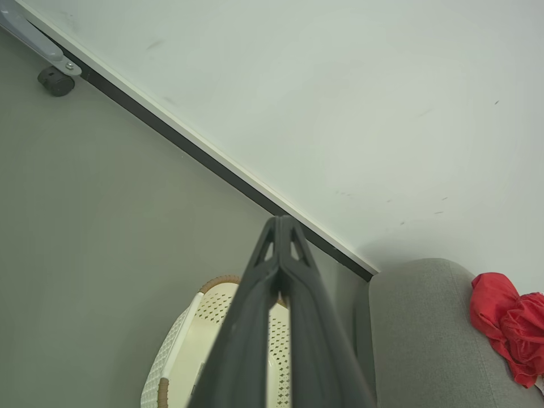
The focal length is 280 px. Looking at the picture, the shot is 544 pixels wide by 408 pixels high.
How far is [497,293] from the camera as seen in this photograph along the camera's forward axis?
498 mm

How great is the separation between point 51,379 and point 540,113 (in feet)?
3.109

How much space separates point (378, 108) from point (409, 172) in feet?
0.592

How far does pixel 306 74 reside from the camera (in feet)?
1.827

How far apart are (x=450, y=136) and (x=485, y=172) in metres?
0.138

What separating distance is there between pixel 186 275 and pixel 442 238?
685 millimetres

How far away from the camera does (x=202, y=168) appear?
2.364ft

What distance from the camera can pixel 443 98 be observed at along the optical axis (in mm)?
538

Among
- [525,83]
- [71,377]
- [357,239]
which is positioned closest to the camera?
[71,377]

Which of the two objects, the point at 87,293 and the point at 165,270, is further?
the point at 165,270

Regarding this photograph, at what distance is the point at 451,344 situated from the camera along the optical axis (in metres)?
0.494

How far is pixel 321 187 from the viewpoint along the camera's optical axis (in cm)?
71.2

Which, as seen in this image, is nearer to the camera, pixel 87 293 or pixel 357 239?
pixel 87 293

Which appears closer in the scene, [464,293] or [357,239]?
[464,293]

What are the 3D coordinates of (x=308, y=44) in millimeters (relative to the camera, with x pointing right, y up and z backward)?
(71, 304, -524)

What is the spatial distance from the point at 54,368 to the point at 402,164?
73.7 cm

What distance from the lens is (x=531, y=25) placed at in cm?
44.2

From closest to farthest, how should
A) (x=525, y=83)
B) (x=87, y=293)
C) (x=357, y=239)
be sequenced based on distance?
(x=87, y=293) < (x=525, y=83) < (x=357, y=239)

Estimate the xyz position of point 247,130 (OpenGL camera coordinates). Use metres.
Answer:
(-0.056, 0.173, -0.651)

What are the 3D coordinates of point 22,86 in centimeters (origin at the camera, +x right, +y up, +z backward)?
(-48.7, 23.1, -52.7)

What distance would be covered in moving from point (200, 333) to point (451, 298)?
0.526 m

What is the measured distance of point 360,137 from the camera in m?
0.616

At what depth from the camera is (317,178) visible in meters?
0.699
